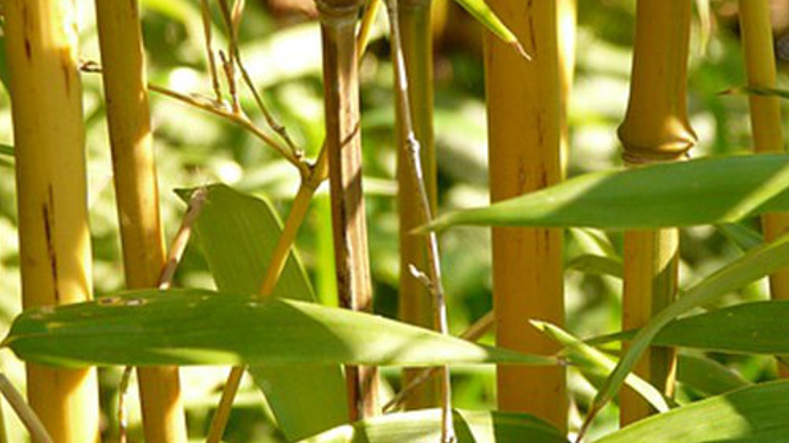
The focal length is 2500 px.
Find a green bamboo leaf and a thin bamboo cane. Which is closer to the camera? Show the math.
Green bamboo leaf: pixel (230, 332), depth ≈ 65.9 cm
Thin bamboo cane: pixel (659, 119), depth ≈ 74.2 cm
Compare the depths: 65.9 < 74.2
Answer: green bamboo leaf
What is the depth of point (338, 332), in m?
0.658
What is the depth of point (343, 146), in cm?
67.4
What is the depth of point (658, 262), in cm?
75.9
